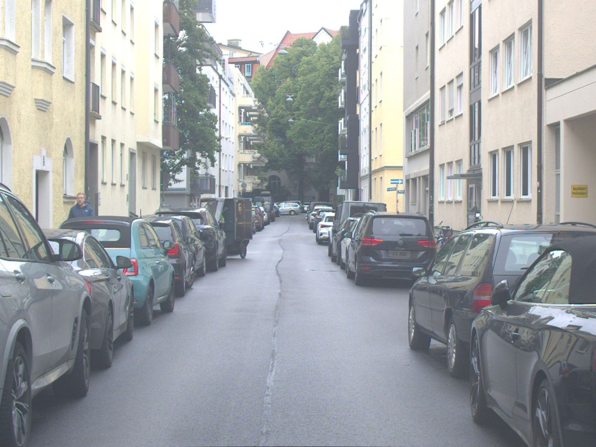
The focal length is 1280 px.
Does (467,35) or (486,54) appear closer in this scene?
(486,54)

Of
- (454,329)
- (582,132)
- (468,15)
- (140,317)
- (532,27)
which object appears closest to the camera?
(454,329)

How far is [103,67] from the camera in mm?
39908

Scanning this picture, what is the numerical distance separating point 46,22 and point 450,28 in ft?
66.8

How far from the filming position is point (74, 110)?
34.2 meters

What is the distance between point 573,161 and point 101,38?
1760 centimetres

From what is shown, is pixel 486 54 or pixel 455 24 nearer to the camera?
pixel 486 54

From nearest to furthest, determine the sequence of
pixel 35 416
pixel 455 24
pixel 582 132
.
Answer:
pixel 35 416 < pixel 582 132 < pixel 455 24

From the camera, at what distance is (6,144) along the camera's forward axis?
26315 mm

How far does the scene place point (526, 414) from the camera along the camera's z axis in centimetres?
742

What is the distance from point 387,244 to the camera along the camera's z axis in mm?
27345

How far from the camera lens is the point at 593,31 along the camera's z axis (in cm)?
2723

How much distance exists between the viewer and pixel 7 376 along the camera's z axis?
723 centimetres

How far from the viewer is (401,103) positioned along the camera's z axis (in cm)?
7604

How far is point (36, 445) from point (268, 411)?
245cm

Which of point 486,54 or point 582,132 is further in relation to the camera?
point 486,54

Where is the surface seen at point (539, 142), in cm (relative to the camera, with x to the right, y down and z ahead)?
(555, -186, 2933)

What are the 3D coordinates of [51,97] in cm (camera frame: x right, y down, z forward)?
(-593, -302, 3066)

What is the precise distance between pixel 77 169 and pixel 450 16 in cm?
1727

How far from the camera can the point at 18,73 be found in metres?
26.6

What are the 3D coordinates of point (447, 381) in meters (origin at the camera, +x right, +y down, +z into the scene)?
(1.39, 1.46, 11.87)

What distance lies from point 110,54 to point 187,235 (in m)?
18.4

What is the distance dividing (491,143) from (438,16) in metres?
15.5
